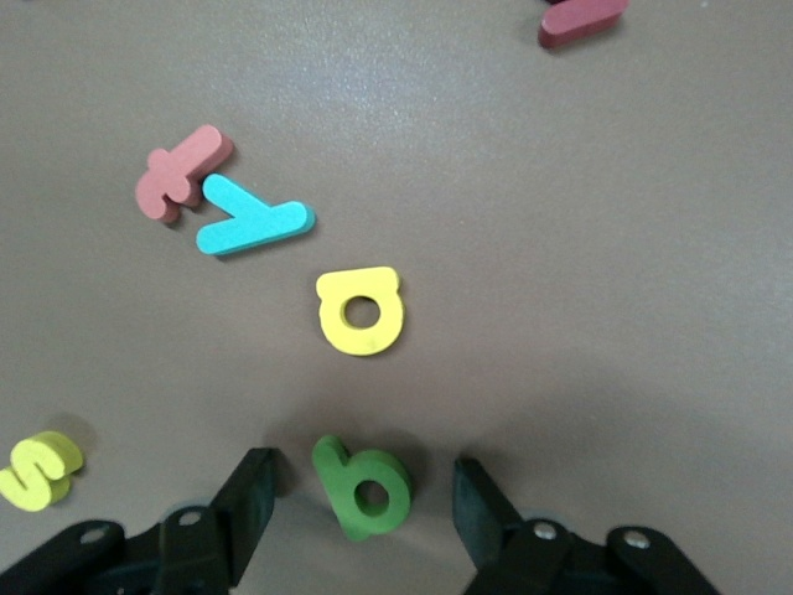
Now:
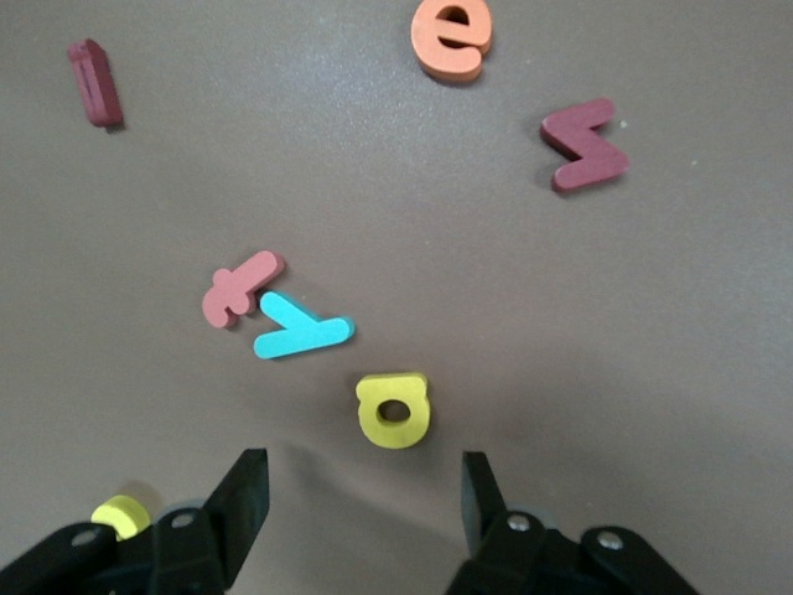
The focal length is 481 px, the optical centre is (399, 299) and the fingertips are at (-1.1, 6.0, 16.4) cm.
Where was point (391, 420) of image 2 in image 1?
[359, 325]
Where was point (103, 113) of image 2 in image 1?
out of view
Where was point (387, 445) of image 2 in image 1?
[353, 351]
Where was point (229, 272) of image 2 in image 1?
[167, 152]
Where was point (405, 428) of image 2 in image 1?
[375, 330]
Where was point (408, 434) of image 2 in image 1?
[378, 337]
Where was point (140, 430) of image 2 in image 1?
[69, 352]
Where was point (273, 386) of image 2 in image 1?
[221, 291]
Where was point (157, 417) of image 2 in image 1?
[88, 335]
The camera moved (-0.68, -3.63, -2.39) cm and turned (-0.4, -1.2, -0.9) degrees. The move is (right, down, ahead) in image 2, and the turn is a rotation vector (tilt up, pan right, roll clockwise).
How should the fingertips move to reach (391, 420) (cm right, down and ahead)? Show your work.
In image 1: (359, 325)
Lens distortion: small
Without the rotation = (359, 325) rotated by (0.4, 1.2, 0.9) degrees = (369, 321)
Disparity in y = 321 − 420 = -99 px
Pixels from centre = 321 − 299 = 22 px
Depth = (focal length × move down − pixels from centre × move ahead) / disparity = (481 × (-3.63) − 22 × (-2.39)) / (-99) = (-1746.03 − (-52.58)) / (-99) = -1693.45 / (-99) = 17.1 cm
Right of the camera = (x − centre x) × depth / focal length = (391 − 399) × 17.1 / 481 = -0.3 cm
Down from the camera = (y − centre y) × depth / focal length = (420 − 299) × 17.1 / 481 = 4.3 cm
Offset = (right, down, depth) − fingertips = (-0.3, 4.3, 17.1) − (-1.1, 6.0, 16.4) = (0.8, -1.7, 0.7) cm
Would the fingertips close on that exact spot? maybe
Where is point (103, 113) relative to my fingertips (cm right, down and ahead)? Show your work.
In image 1: out of view, so can't triangulate
Depth by eye ≈ 16.8 cm
Right of the camera ≈ -10.5 cm
Down from the camera ≈ -6.6 cm
Offset = (right, down, depth) − fingertips = (-10.5, -6.6, 16.8) − (-1.1, 6.0, 16.4) = (-9.4, -12.6, 0.4) cm
Would the fingertips close on that exact spot? no
